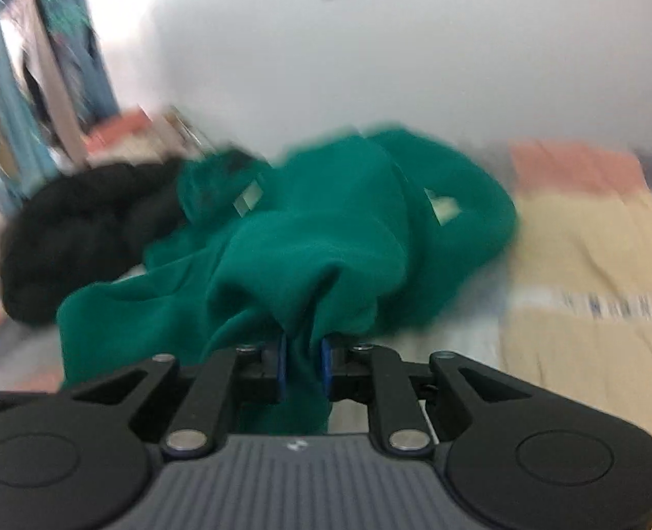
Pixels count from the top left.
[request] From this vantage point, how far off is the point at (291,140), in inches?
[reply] 70.0 inches.
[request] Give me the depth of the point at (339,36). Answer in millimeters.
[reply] Depth: 1430 millimeters.
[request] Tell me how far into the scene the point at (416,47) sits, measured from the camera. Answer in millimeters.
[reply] 1372 millimeters, roughly.
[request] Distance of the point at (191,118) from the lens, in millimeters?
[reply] I'd say 1848 millimeters.
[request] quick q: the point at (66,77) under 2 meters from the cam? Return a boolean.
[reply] true
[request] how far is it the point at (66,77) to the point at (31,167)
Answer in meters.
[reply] ~0.439 meters
